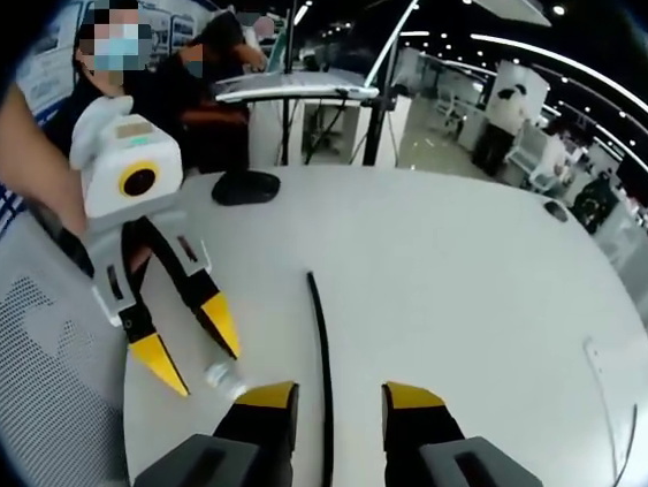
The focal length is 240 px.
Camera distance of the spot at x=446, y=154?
Close to 286.8 cm.
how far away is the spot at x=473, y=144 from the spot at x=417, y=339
396.3 cm
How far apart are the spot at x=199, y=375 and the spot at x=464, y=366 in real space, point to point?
Estimated: 23.8 cm.
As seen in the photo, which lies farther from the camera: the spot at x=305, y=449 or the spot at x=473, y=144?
Looks like the spot at x=473, y=144.
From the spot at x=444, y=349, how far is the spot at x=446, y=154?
The distance is about 335.4 cm.
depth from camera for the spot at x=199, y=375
Roughly 15.9 cm from the viewpoint.
